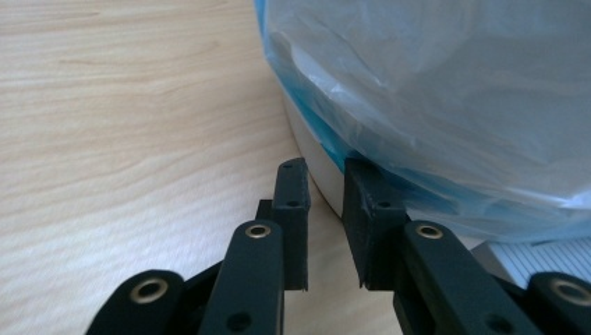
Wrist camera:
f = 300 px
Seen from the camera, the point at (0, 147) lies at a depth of 143 mm.
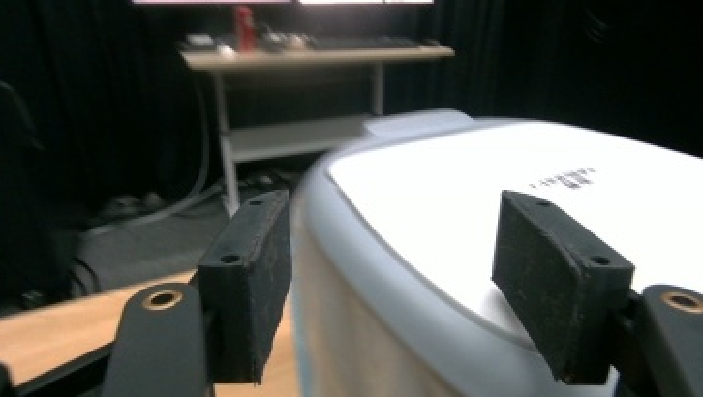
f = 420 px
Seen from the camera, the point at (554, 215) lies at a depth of 87 mm.
